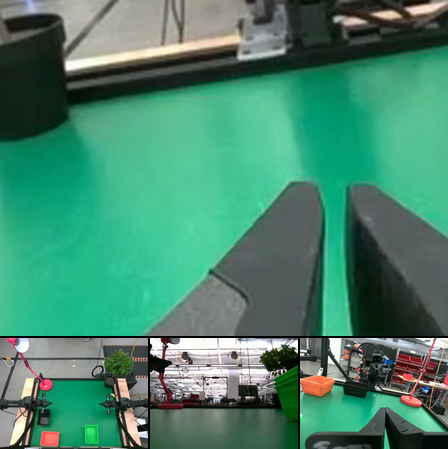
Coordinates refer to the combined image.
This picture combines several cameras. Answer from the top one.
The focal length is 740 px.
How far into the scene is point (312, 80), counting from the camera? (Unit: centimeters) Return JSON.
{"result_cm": 73.4}
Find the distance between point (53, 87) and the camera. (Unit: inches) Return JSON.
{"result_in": 28.9}
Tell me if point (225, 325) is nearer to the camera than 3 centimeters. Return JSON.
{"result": false}
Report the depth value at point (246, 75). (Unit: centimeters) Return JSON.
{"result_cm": 78.3}
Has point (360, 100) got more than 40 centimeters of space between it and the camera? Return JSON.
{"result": true}
